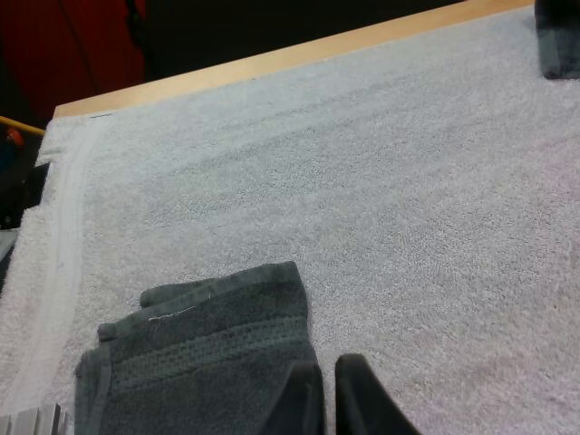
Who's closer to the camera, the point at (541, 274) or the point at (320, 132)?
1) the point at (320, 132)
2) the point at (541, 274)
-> 2
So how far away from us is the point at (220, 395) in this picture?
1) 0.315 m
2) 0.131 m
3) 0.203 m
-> 1
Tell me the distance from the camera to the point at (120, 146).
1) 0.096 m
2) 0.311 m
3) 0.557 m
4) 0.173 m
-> 3
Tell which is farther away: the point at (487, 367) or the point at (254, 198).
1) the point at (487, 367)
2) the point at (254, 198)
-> 2
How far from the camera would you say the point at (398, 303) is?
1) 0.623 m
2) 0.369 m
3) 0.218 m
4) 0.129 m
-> 2
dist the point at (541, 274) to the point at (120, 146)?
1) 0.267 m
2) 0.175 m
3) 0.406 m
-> 3
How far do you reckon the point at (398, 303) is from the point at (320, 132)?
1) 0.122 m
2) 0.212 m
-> 2
